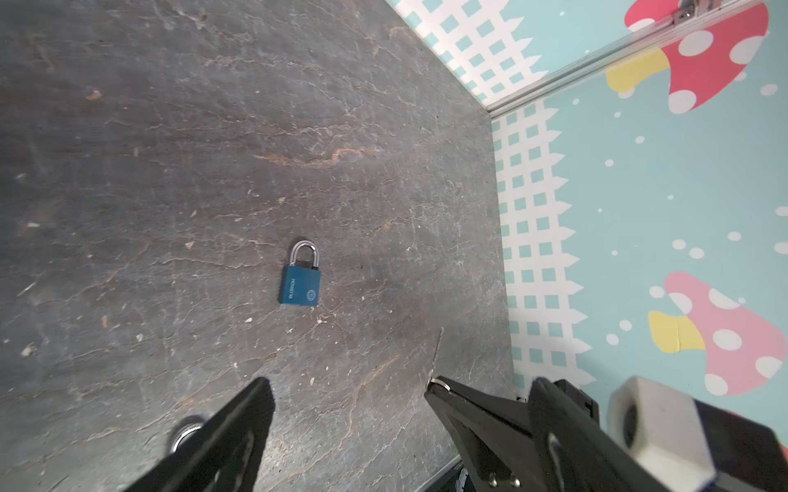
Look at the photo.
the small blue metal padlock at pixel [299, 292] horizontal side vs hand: Left
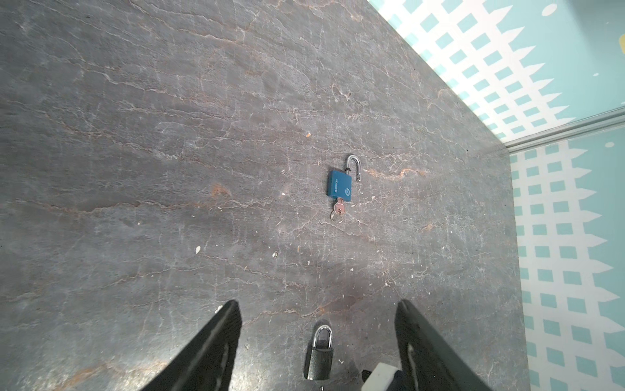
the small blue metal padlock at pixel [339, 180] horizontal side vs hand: Right
